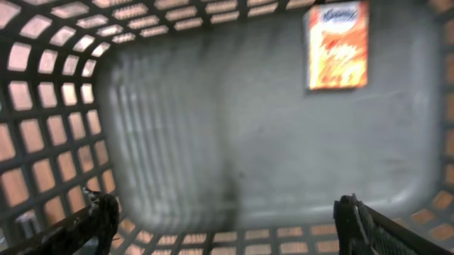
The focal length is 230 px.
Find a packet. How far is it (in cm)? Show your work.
Location: (338, 44)
Endpoints: (307, 46), (368, 44)
Size in the image = √((368 - 307)² + (46 - 44)²) = 61 px
Physical size ≈ 5.4 cm
Distance = focal length · physical size / size in the image = 230 · 5.4 / 61 = 20.4 cm
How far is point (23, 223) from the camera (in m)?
0.18
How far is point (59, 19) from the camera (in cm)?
17.4
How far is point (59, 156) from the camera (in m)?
0.21
